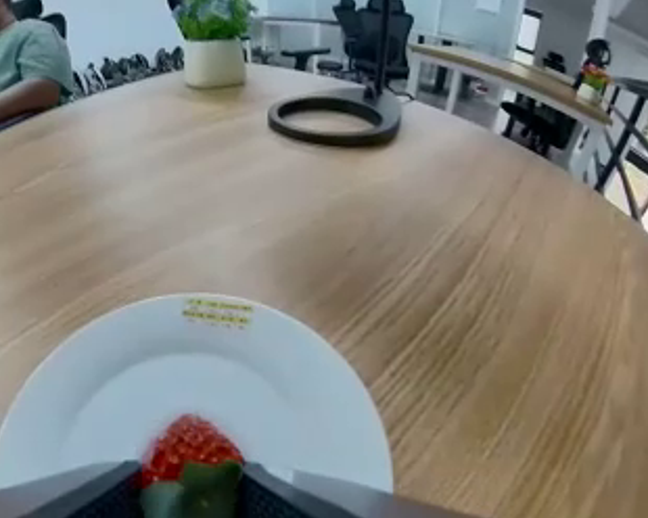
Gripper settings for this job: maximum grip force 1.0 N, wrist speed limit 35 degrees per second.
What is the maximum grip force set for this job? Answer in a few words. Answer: 1.0 N
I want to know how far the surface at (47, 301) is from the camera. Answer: 0.128 meters
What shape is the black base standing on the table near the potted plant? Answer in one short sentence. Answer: It is shaped like a ring.
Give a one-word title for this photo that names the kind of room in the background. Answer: Office
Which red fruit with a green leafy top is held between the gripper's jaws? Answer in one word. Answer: Strawberry
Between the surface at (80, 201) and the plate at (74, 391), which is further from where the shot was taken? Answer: The surface at (80, 201)
